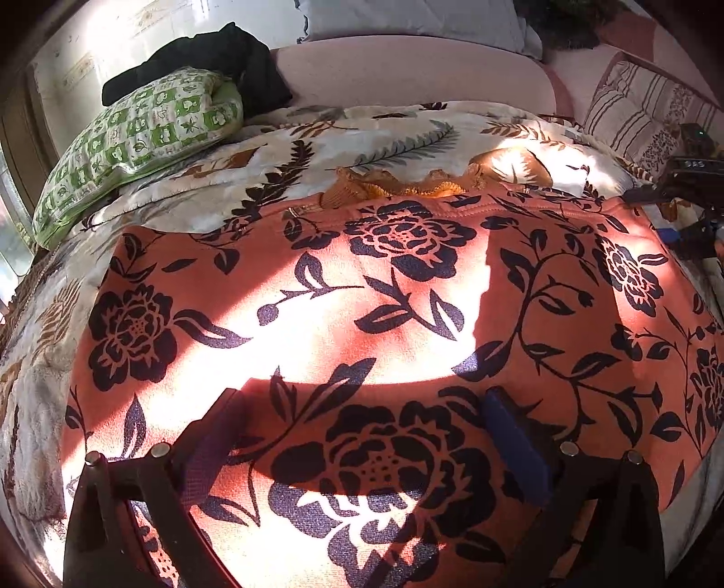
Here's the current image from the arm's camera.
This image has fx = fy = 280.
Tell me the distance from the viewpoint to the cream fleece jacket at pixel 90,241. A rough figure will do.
no cream fleece jacket in this image

Say which is more distant from the camera: the cream leaf-print blanket at pixel 385,136 or the spot at 266,242.
the cream leaf-print blanket at pixel 385,136

